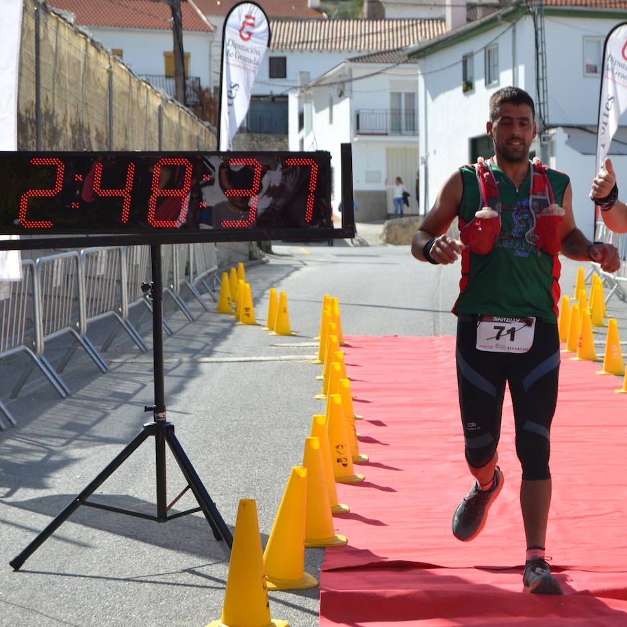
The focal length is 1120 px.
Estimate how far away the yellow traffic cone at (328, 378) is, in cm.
865.6
